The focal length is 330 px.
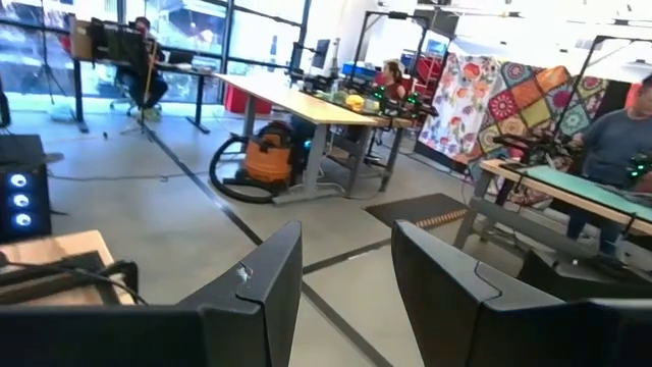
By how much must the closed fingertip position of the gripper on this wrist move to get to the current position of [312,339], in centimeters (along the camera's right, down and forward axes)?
(-6.8, 77.5, 156.3)

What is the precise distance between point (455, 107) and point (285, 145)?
3.25 meters

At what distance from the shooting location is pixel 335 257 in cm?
243.8

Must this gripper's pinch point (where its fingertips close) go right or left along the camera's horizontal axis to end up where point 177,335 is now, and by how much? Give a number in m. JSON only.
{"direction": "left", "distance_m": 0.026}

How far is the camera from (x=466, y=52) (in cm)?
522.5

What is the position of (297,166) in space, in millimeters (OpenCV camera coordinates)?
(-265, -165, 3438)

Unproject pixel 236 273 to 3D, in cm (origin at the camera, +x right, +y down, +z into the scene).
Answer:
(-1.8, 1.9, 6.8)

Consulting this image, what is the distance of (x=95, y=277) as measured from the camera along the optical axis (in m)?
0.61

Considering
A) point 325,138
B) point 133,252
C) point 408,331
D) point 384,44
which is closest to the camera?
point 408,331

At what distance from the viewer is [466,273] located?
71 mm

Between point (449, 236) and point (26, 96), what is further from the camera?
point (26, 96)

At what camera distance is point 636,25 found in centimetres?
392.4

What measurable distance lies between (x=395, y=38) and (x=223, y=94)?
2816 mm

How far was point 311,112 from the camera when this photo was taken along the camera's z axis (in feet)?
9.61

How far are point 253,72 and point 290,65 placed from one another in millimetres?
619

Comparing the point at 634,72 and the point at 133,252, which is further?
the point at 634,72

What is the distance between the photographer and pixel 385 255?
2600mm

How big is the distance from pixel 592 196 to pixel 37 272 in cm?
260.4

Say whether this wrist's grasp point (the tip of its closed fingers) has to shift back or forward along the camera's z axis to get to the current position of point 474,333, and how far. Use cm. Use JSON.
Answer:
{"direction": "back", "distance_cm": 4.6}

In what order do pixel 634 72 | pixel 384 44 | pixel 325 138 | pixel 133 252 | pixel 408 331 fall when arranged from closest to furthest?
pixel 408 331, pixel 133 252, pixel 325 138, pixel 634 72, pixel 384 44

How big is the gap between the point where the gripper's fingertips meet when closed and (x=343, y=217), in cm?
297.7

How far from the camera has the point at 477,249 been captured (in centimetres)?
293.7

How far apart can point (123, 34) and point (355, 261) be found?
137.50 inches

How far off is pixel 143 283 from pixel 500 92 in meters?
4.94

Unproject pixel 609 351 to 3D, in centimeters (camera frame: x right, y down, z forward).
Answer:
(3.3, 1.9, 3.8)

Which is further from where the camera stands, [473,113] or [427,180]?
[473,113]

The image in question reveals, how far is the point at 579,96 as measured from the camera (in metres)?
3.89
